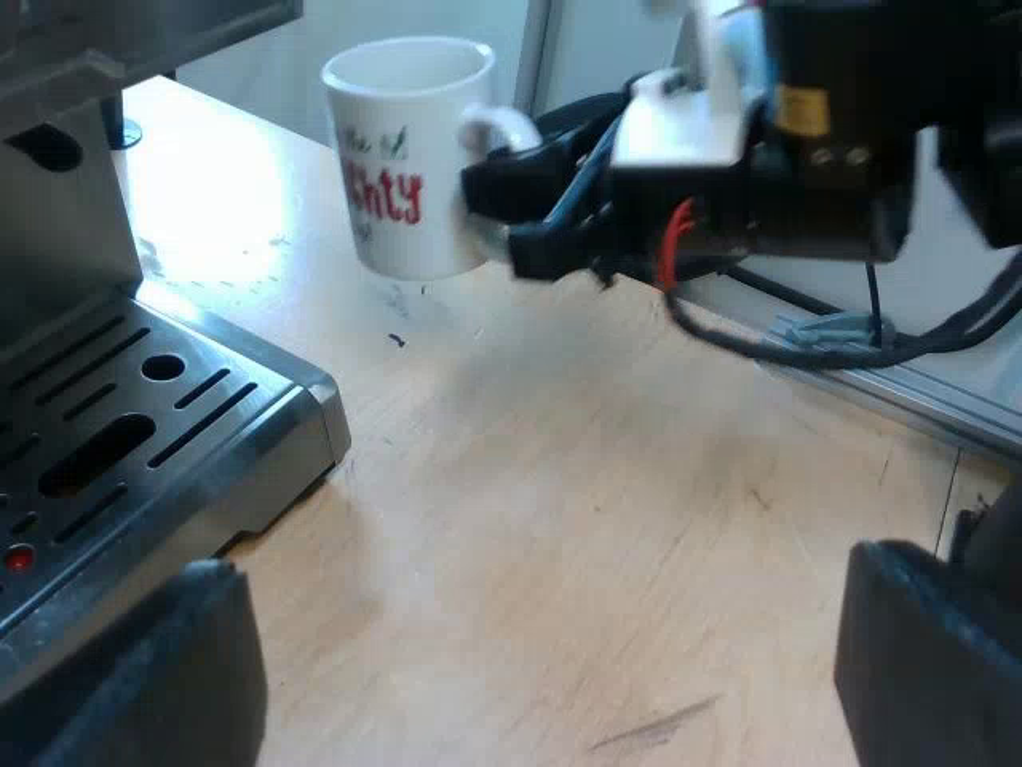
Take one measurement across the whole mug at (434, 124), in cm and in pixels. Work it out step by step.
Real size ≈ 11.7 cm
Edge pixels: (416, 38), (465, 271)
Size in the image = √((465 − 416)² + (271 − 38)²) = 238 px
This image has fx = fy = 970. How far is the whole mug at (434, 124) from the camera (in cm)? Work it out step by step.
Distance from the camera = focal length × real size / size in the image = 970 × 11.7 / 238 = 47.7 cm
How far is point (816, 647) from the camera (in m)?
0.461
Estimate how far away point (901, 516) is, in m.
0.537
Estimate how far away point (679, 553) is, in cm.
49.1
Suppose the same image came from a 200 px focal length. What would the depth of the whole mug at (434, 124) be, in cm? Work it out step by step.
Distance from the camera = focal length × real size / size in the image = 200 × 11.7 / 238 = 9.8 cm
